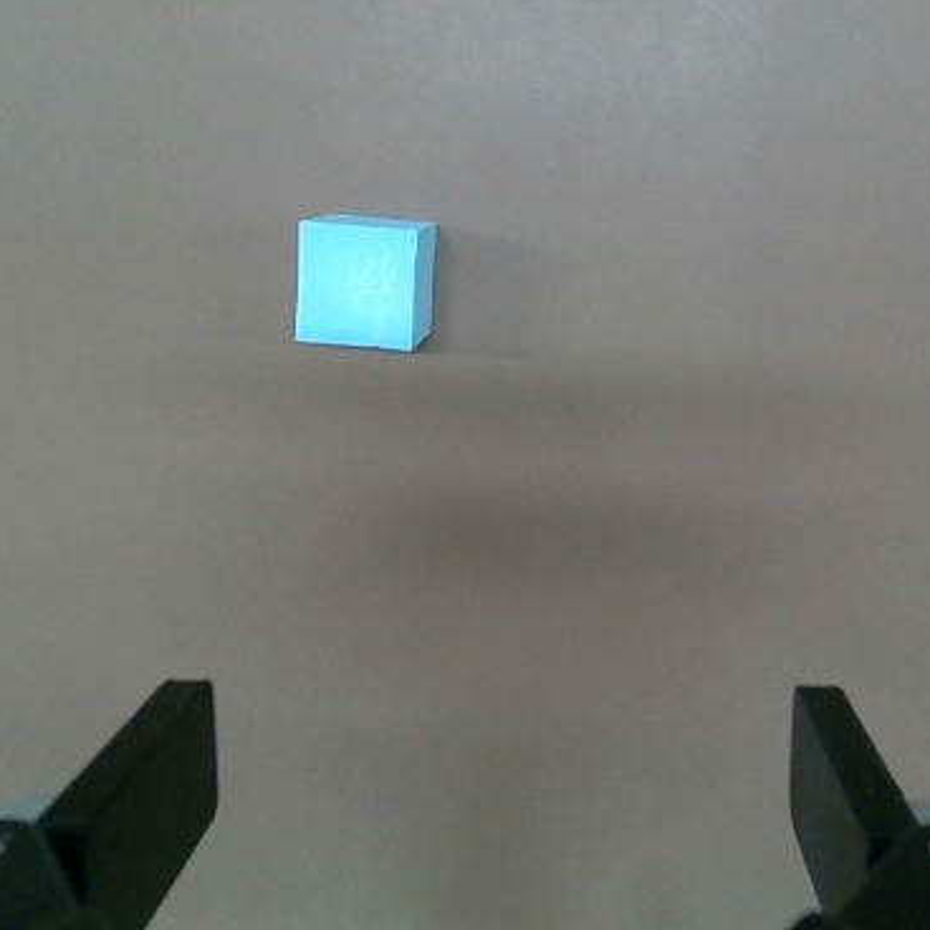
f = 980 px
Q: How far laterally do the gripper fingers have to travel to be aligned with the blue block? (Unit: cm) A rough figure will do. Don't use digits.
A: Nine centimetres to the left
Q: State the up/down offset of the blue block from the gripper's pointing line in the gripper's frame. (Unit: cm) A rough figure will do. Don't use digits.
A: Seven centimetres up
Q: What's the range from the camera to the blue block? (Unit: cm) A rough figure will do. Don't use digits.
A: Forty-eight centimetres
